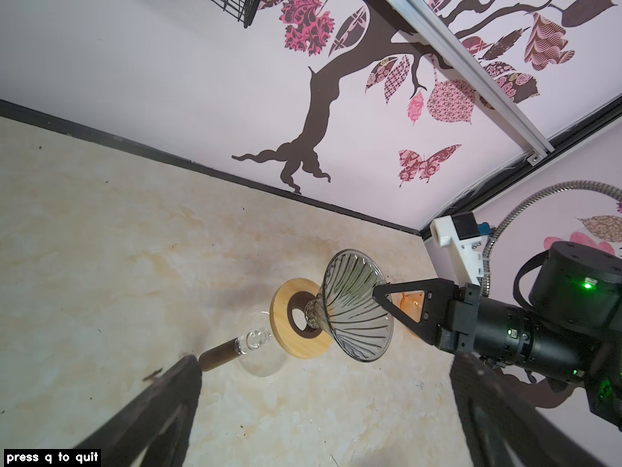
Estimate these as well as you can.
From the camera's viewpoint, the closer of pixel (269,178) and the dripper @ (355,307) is the dripper @ (355,307).
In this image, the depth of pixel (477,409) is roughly 8 centimetres.
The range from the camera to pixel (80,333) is 33 centimetres.
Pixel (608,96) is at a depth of 57 centimetres.
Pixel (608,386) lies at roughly 21 centimetres from the camera.
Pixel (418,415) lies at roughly 54 centimetres from the camera.
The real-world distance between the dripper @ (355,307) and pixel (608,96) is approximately 81 centimetres.
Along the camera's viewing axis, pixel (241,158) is 58 centimetres out.
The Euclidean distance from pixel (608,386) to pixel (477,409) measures 25 centimetres.
